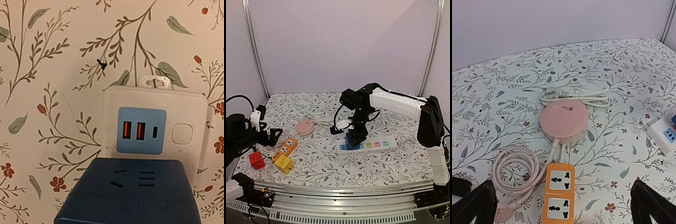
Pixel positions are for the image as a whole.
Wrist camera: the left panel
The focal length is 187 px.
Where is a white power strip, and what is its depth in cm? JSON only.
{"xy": [190, 109], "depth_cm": 12.8}
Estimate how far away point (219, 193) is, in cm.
17.7
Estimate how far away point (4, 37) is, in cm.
14.5
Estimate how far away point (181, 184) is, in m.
0.085
